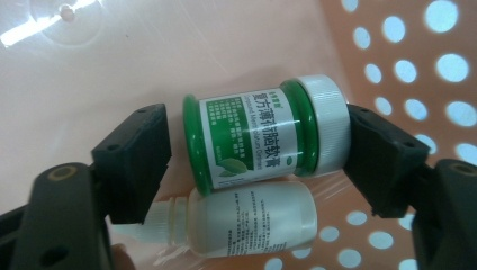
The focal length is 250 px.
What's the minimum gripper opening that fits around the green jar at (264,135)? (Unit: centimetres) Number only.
3.3

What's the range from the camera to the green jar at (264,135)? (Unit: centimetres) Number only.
8.1

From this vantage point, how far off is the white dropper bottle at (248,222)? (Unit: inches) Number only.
3.8

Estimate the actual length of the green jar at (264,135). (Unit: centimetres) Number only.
5.4

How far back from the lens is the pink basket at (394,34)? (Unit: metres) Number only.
0.081

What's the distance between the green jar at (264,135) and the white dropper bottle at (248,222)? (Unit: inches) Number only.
1.5

